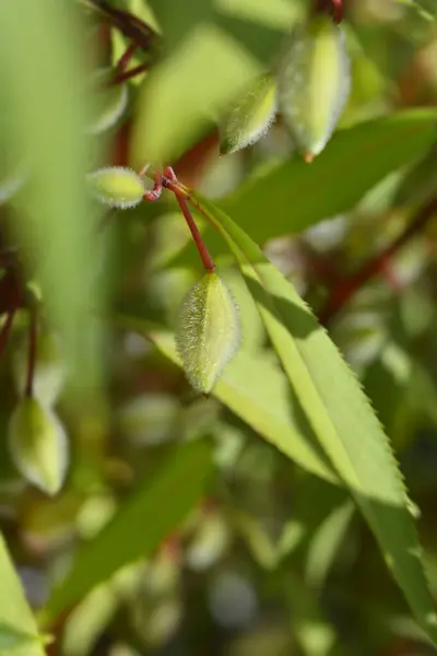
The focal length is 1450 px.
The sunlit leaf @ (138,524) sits 24 cm from the camera.
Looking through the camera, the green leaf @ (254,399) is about 21 cm away.
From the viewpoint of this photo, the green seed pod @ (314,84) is 17 cm away.
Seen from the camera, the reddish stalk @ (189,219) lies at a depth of 18 cm.
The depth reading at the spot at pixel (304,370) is 19 cm.
